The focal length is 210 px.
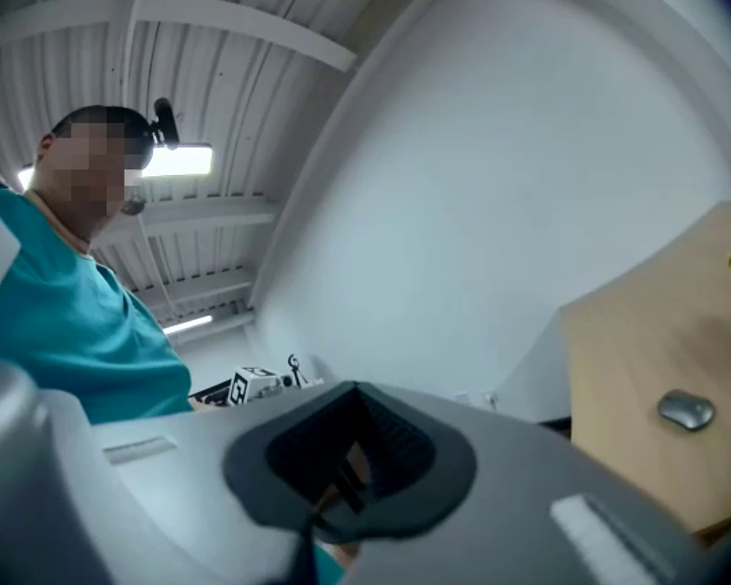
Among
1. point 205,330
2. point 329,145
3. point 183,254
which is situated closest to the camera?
point 329,145

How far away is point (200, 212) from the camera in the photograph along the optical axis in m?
1.523

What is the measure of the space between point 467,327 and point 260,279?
9.759ft

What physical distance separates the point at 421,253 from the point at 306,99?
1571 mm

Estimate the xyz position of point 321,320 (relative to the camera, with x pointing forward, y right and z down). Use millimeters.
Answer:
(2183, -471, 305)

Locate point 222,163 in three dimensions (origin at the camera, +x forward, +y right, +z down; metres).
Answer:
(1.398, -1.268, -1.149)

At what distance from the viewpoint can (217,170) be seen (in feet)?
4.696

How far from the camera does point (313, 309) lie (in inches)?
88.35

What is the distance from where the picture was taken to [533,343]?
2.930ft

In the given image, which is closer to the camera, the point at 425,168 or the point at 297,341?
the point at 425,168

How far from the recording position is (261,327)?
12.855 ft

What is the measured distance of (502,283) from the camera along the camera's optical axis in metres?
0.945

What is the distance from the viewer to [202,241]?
211.6 centimetres

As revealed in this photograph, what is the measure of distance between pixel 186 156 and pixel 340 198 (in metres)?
1.087

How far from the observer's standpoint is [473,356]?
3.785ft

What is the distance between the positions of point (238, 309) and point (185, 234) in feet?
9.361

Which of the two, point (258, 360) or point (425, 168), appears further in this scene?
point (258, 360)

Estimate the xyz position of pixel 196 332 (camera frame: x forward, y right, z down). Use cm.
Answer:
(331.2, -333.3, 82.9)

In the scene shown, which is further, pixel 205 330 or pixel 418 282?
pixel 205 330

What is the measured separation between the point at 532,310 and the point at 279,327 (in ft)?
10.584

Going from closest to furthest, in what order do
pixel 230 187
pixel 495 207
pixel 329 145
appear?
pixel 495 207 → pixel 329 145 → pixel 230 187

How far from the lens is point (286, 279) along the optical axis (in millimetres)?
2499

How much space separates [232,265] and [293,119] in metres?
2.477
